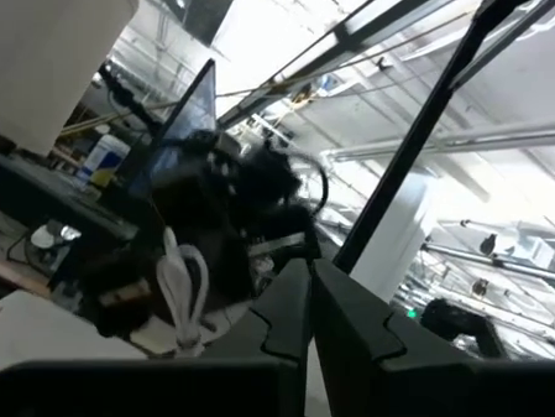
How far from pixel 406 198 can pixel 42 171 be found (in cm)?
331.4

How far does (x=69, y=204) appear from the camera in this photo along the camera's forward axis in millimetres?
924

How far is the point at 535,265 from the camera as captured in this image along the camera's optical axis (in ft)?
12.00

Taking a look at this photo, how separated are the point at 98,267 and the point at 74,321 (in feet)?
0.83

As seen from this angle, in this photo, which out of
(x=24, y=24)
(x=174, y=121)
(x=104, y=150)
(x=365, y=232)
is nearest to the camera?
(x=24, y=24)

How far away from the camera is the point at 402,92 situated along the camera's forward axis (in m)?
3.01

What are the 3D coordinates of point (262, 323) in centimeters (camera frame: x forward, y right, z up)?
(6.9, -0.3, -2.0)

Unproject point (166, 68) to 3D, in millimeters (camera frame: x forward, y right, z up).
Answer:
(3948, -1105, 1388)

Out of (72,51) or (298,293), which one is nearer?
(298,293)

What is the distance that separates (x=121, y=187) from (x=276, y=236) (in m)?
0.92

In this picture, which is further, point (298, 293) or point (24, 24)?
point (24, 24)

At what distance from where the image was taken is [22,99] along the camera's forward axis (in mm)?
338

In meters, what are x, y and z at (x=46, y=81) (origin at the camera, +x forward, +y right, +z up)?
(0.355, -0.208, 0.115)

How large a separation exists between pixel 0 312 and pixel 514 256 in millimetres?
4239

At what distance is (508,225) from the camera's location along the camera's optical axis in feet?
12.72

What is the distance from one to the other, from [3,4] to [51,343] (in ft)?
1.18

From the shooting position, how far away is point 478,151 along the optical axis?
2.97m

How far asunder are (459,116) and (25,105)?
3120mm

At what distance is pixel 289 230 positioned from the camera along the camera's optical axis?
1.073 feet

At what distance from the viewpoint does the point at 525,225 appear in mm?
3777

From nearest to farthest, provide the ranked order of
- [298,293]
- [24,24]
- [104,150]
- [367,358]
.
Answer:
[367,358] → [298,293] → [24,24] → [104,150]

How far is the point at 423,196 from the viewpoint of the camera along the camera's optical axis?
3.78 metres

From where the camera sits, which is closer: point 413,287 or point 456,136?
point 456,136
